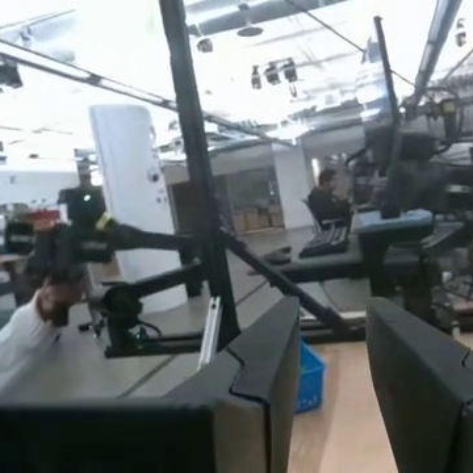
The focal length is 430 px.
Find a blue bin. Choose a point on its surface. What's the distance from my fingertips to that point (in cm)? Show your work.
Where the fingertips would meet: pixel (333, 311), depth: about 10.9 cm
Blue bin: pixel (313, 367), depth: about 58.9 cm
Ahead = object depth - fingertip depth = 58.9 - 10.9 = 48.0 cm
Right of the fingertips: about 1.8 cm
Down from the fingertips: about 15.9 cm
Distance = sqrt(ahead^2 + right^2 + down^2) = sqrt(48.0^2 + 1.8^2 + 15.9^2) = 50.6 cm
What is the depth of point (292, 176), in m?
4.615
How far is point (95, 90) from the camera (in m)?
4.424
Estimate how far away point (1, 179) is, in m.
4.537
